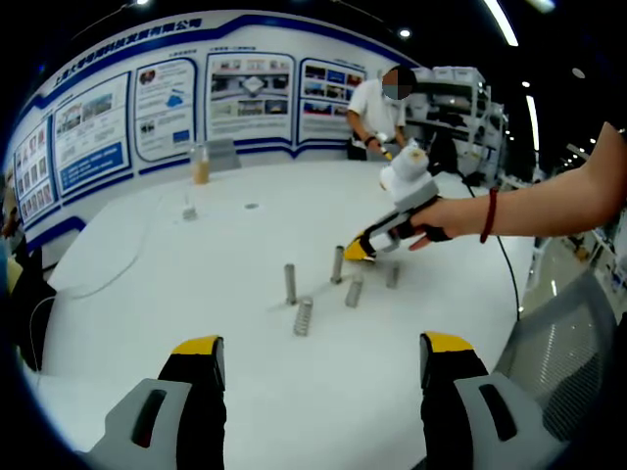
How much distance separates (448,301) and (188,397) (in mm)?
326

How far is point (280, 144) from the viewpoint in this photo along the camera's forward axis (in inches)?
84.15

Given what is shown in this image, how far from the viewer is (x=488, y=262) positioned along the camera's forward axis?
1.137 ft

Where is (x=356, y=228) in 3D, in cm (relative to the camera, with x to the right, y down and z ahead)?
(8.3, -2.5, 45.2)

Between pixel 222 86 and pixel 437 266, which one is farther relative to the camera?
pixel 222 86

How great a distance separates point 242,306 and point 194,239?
0.229 m

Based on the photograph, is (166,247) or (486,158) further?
(486,158)

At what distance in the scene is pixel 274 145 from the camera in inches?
83.14

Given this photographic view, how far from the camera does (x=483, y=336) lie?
0.644 ft

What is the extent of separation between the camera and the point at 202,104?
4.822 feet

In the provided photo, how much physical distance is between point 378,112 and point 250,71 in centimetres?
138.4

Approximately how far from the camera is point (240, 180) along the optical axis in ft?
2.551

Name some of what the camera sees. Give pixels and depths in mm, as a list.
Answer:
- person (375, 109): 1304 mm

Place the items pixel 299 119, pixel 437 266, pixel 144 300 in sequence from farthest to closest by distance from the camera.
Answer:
pixel 299 119, pixel 437 266, pixel 144 300

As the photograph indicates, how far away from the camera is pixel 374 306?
0.258 m

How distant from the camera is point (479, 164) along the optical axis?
1.927 metres

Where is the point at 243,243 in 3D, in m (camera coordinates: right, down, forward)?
(-0.143, 0.006, 0.379)

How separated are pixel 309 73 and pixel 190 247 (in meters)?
2.411
